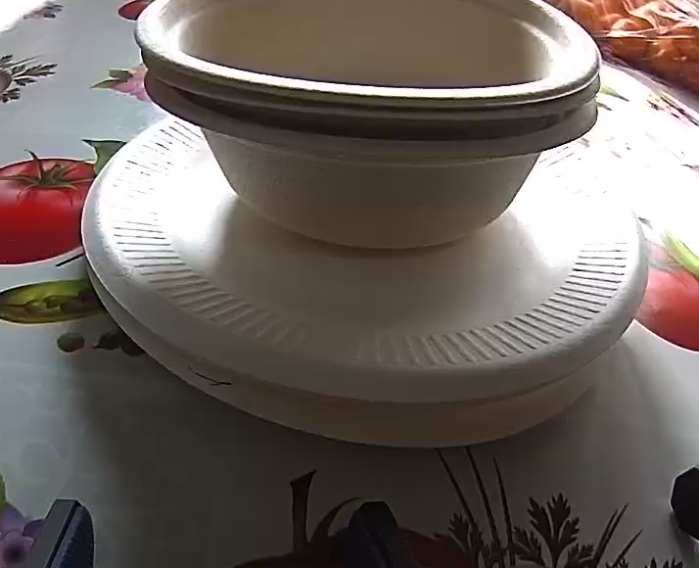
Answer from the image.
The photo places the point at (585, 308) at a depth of 14.7 centimeters.
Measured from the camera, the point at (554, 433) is 15.7 centimeters away.
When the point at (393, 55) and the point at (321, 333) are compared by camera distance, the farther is the point at (393, 55).
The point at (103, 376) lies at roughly 14.4 centimeters from the camera.
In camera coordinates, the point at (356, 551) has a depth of 10.5 centimeters.
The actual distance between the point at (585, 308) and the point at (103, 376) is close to 12.6 centimeters.
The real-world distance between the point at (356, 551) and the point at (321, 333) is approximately 5.0 centimeters.
